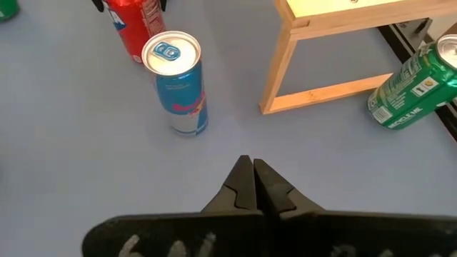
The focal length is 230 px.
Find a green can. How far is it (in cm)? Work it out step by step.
Pixel: (419, 88)
Opposite edges: (404, 64), (442, 105)
Size in the image = sqrt((442 - 404)^2 + (105 - 64)^2) = 56 px
Real size: about 6.2 cm
Depth = focal length * real size / size in the image = 230 * 6.2 / 56 = 25.5 cm
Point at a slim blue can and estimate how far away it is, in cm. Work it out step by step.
Pixel: (172, 50)
Opposite edges: (155, 86), (202, 81)
Size in the image = sqrt((202 - 155)^2 + (86 - 81)^2) = 47 px
Real size: about 4.4 cm
Depth = focal length * real size / size in the image = 230 * 4.4 / 47 = 21.5 cm
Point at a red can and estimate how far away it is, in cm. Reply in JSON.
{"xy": [136, 14], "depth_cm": 28.0}
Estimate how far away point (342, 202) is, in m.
0.285
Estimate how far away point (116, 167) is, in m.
0.291
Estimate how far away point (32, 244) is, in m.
0.248
